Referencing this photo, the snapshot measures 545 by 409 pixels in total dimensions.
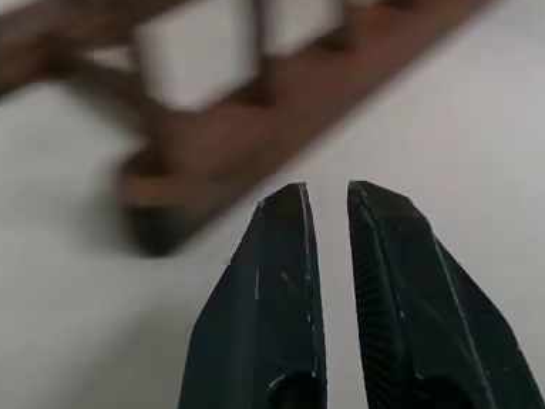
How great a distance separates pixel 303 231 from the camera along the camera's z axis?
0.261ft

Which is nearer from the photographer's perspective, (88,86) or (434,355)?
(434,355)

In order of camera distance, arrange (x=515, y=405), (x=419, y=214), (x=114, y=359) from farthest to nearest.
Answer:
(x=114, y=359), (x=419, y=214), (x=515, y=405)

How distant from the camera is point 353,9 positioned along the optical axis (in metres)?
0.171

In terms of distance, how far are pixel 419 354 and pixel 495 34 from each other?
191 millimetres

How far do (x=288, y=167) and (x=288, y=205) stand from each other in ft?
0.283

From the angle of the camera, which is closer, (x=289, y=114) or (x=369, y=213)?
(x=369, y=213)

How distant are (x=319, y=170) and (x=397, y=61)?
0.052 m

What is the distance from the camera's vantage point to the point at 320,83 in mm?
170

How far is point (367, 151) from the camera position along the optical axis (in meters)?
0.177

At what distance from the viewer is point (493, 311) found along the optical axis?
0.069m

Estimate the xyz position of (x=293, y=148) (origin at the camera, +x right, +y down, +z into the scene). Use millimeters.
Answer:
(6, -17, 170)

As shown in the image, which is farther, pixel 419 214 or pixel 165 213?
pixel 165 213

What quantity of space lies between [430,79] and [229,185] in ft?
0.301

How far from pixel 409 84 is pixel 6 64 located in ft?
0.458

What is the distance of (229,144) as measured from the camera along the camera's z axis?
0.151 metres

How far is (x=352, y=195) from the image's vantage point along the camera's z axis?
9.4 centimetres

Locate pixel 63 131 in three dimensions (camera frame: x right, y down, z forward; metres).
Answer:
(-0.068, -0.024, 0.183)

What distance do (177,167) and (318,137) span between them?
0.172 feet

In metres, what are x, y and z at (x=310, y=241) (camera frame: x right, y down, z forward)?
(0.005, 0.005, 0.078)

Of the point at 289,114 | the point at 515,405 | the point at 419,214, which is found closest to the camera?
the point at 515,405

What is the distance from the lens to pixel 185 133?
5.99 inches

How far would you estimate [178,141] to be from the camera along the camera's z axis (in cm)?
15.0
